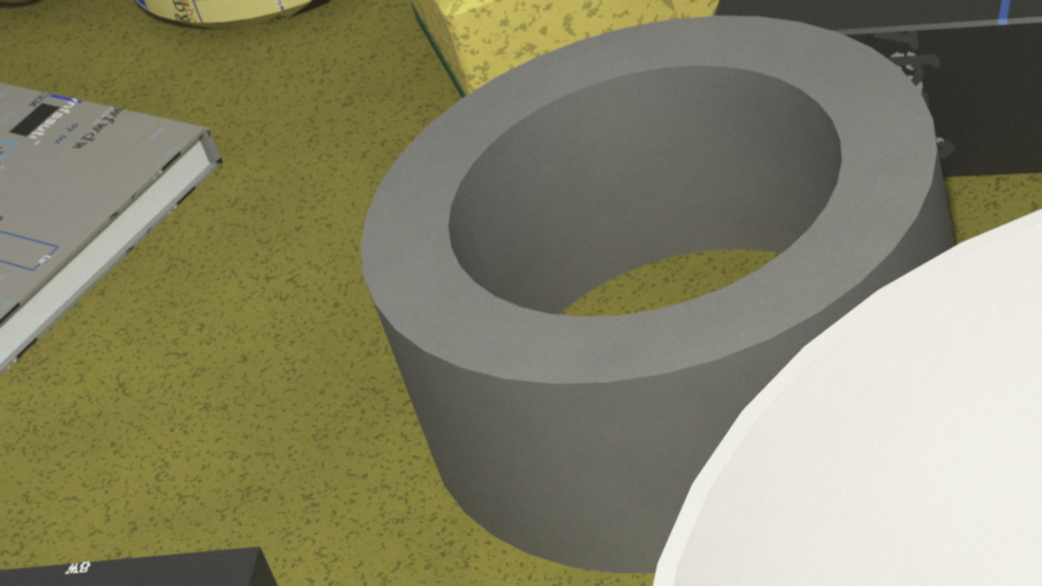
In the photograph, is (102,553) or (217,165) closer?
(102,553)

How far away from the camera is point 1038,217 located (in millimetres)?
382

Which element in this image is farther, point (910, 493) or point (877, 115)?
point (877, 115)

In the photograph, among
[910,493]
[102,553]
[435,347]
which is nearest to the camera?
[910,493]

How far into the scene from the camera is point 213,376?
50.6cm

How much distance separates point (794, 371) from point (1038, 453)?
48mm

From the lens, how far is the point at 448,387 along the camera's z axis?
41.9 centimetres

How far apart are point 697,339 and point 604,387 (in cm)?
1.8

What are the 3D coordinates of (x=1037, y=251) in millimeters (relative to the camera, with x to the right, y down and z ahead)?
(85, -7, 382)

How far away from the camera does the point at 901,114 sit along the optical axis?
0.435m

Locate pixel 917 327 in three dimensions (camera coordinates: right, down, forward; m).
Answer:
(0.065, 0.006, 0.378)

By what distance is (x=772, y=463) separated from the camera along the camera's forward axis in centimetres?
36.3

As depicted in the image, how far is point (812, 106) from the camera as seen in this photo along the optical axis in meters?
0.448

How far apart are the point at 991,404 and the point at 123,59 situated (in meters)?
0.313

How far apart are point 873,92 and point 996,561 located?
10.3 centimetres

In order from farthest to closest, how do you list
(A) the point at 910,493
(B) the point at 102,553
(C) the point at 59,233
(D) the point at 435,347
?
(C) the point at 59,233
(B) the point at 102,553
(D) the point at 435,347
(A) the point at 910,493

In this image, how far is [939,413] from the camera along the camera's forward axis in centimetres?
38.1

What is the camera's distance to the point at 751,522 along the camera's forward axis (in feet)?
1.176

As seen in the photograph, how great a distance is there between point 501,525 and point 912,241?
0.095 metres

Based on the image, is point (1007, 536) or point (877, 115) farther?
point (877, 115)

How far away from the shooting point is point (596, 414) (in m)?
0.403

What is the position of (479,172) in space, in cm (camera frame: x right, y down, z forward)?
(-0.8, -2.4, 46.1)
